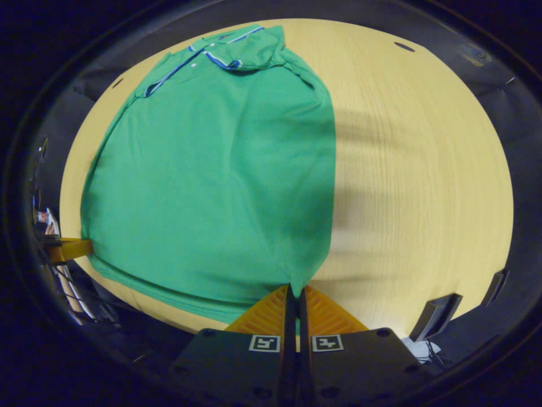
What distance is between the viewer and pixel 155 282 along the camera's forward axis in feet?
0.521

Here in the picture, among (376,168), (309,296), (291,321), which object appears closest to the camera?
(291,321)

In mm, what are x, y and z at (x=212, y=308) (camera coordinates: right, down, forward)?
(-63, 118, 146)

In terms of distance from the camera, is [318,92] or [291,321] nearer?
[291,321]

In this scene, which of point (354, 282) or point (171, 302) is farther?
point (171, 302)

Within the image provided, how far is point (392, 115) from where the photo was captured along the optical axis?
13.9 cm

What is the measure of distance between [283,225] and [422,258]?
0.457 ft

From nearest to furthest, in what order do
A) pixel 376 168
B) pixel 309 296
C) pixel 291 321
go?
pixel 291 321 < pixel 309 296 < pixel 376 168

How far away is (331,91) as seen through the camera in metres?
0.153

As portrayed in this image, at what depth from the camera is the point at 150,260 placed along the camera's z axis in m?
0.161

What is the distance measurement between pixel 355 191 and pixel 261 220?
0.082 m

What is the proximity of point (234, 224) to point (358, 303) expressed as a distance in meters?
0.139

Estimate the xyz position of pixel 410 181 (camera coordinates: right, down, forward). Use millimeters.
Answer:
(127, -25, 130)

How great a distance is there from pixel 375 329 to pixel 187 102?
0.287 meters

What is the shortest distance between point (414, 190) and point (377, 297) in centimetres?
11.9

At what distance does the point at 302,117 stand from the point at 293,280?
16.3cm

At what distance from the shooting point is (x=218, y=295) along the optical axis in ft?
0.482

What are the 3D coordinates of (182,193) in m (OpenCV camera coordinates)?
(-0.086, -0.012, 0.160)

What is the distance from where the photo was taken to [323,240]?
0.454 feet

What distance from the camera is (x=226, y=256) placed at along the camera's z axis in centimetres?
14.8

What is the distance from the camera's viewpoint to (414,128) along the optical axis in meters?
0.133

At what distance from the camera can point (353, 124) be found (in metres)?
0.145

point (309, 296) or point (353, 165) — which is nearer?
point (309, 296)
